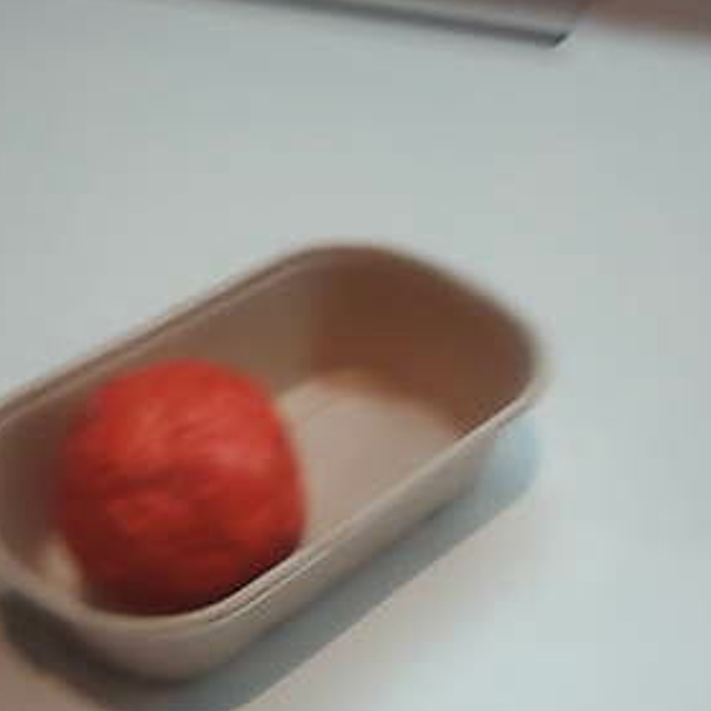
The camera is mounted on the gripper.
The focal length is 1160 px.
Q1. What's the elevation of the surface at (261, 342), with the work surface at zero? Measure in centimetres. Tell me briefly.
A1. It's 3 cm up.

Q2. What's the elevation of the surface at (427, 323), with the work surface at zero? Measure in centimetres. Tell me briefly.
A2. Its height is 3 cm.

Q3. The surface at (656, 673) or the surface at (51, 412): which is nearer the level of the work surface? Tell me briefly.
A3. The surface at (656, 673) is lower.

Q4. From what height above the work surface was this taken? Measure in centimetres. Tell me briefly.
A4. It's 28 cm up.

